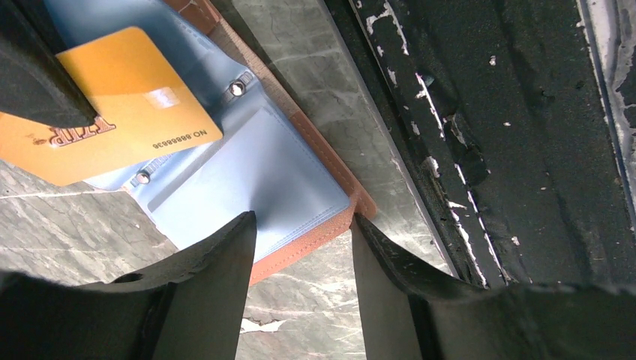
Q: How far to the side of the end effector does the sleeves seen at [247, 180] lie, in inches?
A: 1 left
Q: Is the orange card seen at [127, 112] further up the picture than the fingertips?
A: Yep.
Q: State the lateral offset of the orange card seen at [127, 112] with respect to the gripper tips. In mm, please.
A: 64 left
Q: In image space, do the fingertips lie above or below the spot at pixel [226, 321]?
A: Above.
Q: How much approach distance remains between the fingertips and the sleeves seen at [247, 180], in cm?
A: 1
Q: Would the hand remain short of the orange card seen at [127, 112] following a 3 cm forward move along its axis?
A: Nope.
